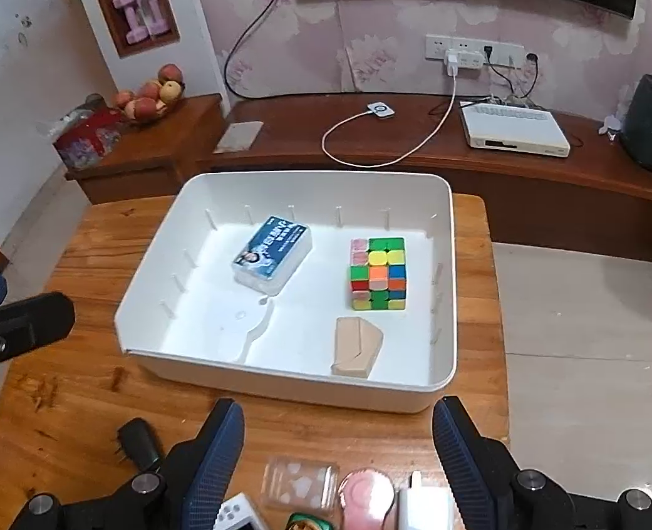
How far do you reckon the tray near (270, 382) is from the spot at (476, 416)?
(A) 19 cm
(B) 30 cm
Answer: (A) 19 cm
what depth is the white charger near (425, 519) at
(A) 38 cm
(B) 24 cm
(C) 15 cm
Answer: (B) 24 cm
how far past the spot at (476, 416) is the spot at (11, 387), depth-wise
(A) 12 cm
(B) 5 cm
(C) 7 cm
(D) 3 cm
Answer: (C) 7 cm
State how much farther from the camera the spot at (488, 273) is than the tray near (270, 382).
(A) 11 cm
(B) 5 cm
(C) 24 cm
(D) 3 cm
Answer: (A) 11 cm
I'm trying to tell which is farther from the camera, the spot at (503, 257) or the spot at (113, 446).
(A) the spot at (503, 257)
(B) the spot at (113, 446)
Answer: (A) the spot at (503, 257)
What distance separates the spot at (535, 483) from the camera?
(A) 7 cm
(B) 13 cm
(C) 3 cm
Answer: (A) 7 cm
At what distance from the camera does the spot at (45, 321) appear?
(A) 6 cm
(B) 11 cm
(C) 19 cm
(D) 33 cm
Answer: (B) 11 cm
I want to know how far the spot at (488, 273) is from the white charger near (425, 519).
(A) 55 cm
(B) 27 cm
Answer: (B) 27 cm
